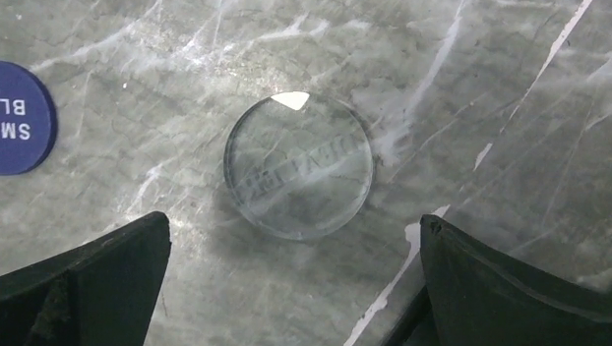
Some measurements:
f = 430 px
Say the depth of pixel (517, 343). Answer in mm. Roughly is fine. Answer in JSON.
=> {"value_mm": 77}
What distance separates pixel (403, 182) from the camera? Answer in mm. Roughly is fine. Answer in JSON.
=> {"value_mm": 169}
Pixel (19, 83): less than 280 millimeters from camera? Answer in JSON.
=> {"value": true}
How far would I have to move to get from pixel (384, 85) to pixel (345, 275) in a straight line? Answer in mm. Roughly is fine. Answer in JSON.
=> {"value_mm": 79}
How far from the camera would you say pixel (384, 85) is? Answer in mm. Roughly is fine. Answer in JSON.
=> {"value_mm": 163}
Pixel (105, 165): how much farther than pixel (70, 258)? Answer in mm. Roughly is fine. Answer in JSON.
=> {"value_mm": 80}
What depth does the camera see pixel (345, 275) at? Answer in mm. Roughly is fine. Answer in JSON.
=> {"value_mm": 178}
